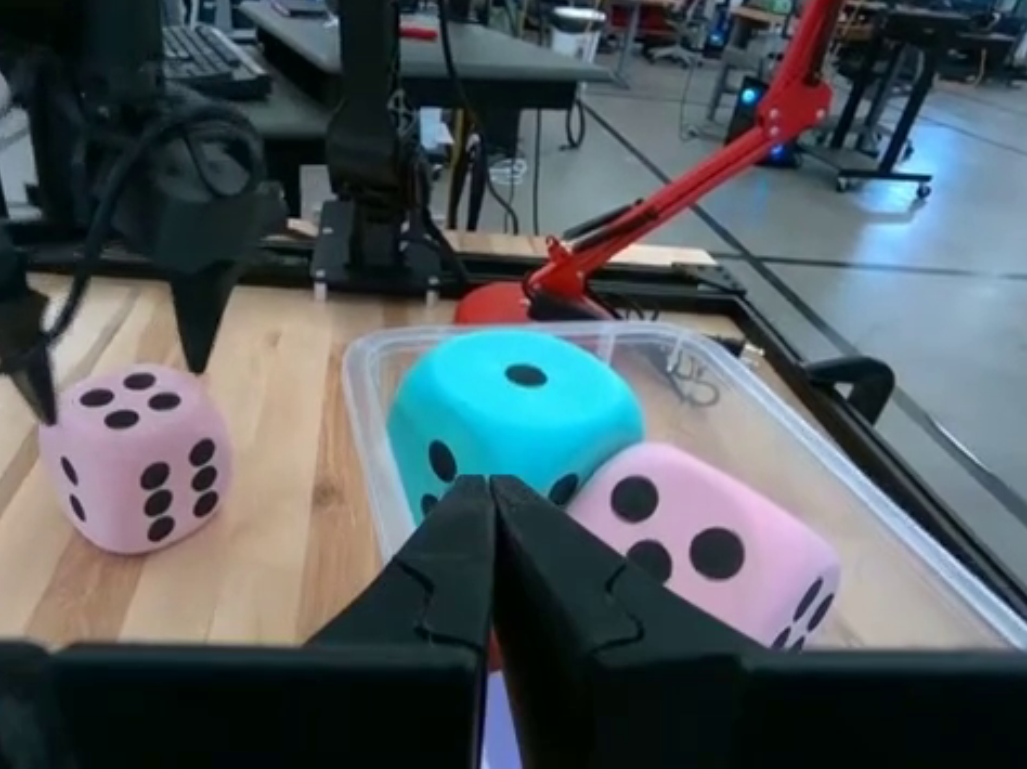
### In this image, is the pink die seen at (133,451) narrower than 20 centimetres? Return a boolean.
True

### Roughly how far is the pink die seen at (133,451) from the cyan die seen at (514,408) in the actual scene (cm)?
20.2 centimetres or so.

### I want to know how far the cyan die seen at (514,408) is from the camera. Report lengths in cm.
Around 26.3 centimetres.

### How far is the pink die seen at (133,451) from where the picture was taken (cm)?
Looks like 35.3 centimetres.

